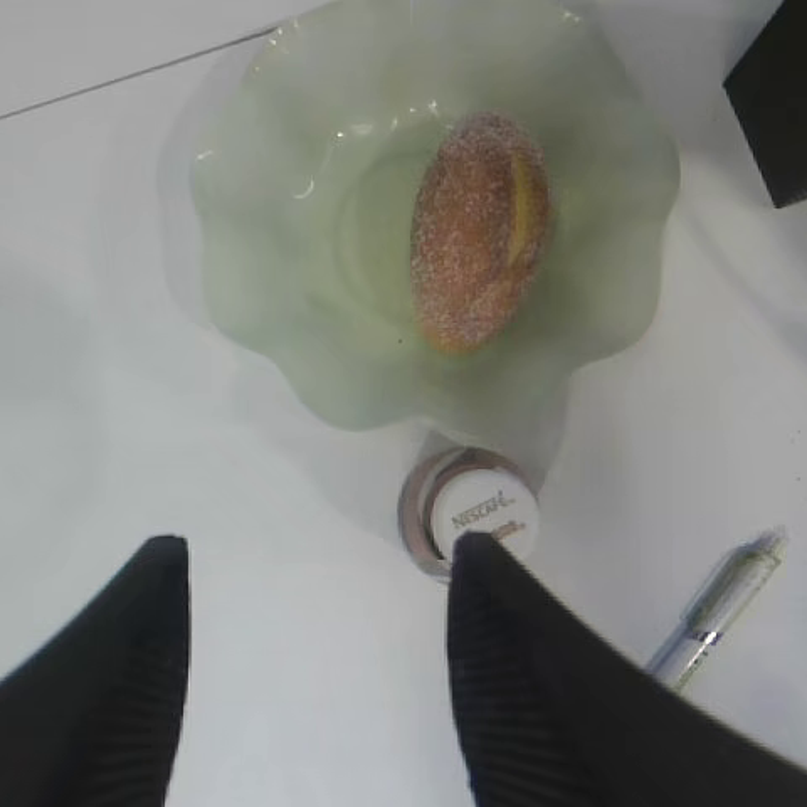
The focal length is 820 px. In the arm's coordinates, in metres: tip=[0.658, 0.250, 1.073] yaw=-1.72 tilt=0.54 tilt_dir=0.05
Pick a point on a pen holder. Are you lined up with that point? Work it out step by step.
Pen holder: at (782, 88)
Going straight down, the gripper lands at: (379, 536)
Error right in the picture: about 0.182 m
Error up in the picture: about 0.201 m
Picture right, in the arm's axes = (cos(yaw), sin(yaw)) = (cos(-1.72), sin(-1.72)) = (-0.149, -0.989)
Picture up, in the arm's axes = (-sin(yaw), cos(yaw)) = (0.989, -0.149)
Move = error right * picture right + error up * picture up = 0.182 * (-0.149, -0.989) + 0.201 * (0.989, -0.149) = (0.172, -0.210) m
Goal = tip + move = (0.658, 0.250) + (0.172, -0.210) = (0.830, 0.040) m
Distance to move = sqrt(0.172^2 + (-0.210)^2) = 0.271 m
Lined up (within 0.02 m)? 0.271 >= 0.02, so no
